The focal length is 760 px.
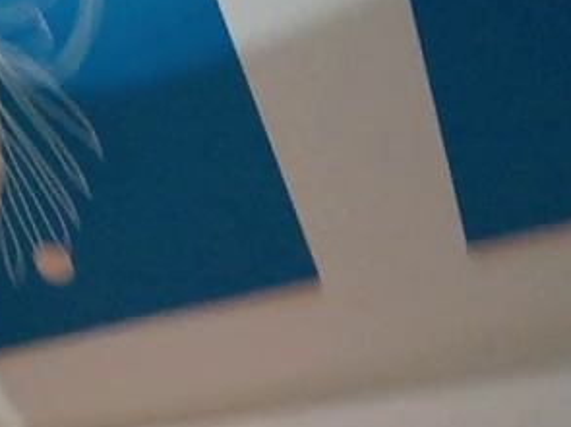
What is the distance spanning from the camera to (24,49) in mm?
568

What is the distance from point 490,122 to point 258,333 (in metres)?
0.27

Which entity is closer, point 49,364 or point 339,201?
point 339,201

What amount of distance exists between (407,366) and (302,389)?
4.03 inches

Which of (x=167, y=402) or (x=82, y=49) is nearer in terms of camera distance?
(x=82, y=49)

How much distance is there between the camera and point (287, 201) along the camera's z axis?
63.1 cm

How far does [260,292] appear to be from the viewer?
680mm

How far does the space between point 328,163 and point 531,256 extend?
186mm

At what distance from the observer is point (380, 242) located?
0.65m

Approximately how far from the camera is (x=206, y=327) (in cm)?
70.6

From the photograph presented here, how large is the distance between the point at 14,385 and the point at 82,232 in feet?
0.73

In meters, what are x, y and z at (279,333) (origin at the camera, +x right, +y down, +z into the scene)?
(-0.006, 0.112, 0.705)

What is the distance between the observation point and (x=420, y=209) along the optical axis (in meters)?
0.63

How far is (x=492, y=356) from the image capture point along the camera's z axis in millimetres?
706

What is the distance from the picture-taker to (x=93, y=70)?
22.65 inches

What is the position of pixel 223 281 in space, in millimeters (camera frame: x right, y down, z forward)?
(-56, 61, 676)

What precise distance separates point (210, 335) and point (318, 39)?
296 millimetres

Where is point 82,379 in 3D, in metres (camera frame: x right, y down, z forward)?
(-0.208, 0.170, 0.750)

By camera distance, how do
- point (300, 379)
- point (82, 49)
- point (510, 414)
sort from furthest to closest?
point (300, 379), point (510, 414), point (82, 49)

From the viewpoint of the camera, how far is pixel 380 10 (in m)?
0.55

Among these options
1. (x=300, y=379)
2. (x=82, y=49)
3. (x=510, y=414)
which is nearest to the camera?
(x=82, y=49)

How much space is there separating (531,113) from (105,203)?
338 millimetres

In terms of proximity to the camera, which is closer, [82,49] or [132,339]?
[82,49]
